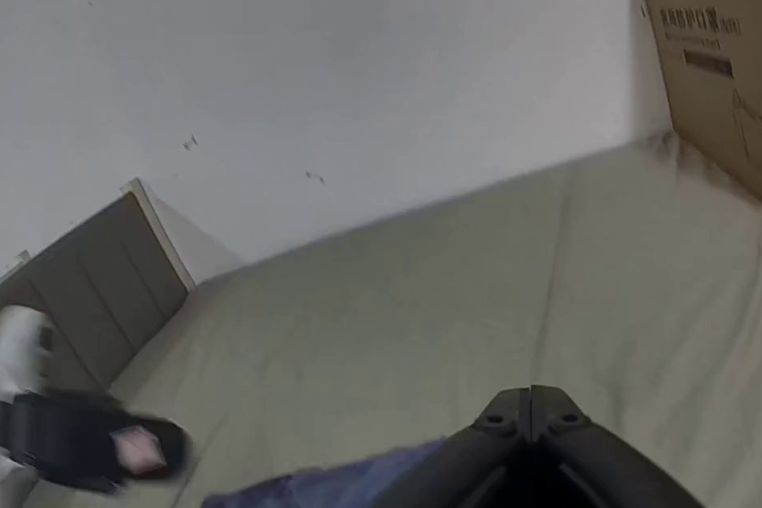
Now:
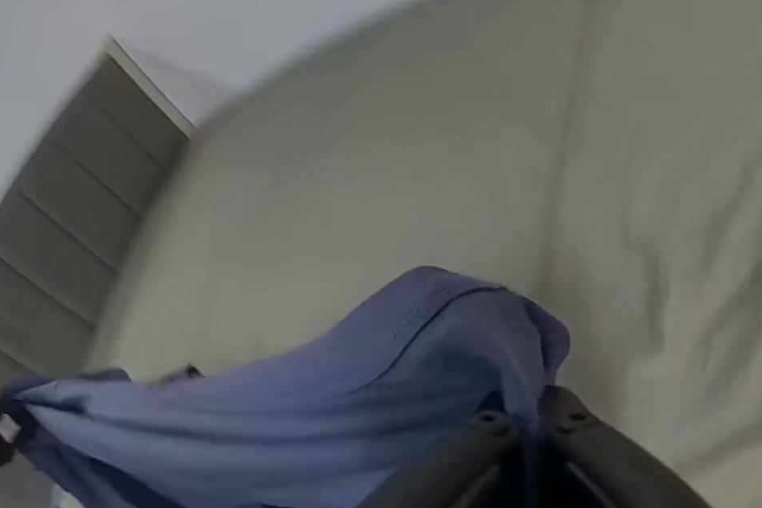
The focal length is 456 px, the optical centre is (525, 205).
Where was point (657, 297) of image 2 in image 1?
[618, 414]
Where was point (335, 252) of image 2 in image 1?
[340, 394]
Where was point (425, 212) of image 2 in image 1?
[425, 367]
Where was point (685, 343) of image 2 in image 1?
[641, 441]
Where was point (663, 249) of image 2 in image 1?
[621, 383]
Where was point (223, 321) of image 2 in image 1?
[218, 442]
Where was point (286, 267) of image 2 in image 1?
[289, 404]
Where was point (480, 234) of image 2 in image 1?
[474, 381]
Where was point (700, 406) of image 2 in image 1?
hidden
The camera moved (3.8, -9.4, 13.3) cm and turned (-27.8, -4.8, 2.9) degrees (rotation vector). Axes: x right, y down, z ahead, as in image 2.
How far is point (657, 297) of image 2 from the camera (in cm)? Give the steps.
In image 1: (618, 414)
Lens distortion: too large to triangulate
Estimated depth ≈ 36.9 cm
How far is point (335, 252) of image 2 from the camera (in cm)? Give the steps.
In image 1: (340, 394)
Lens distortion: too large to triangulate
Estimated depth ≈ 59.1 cm
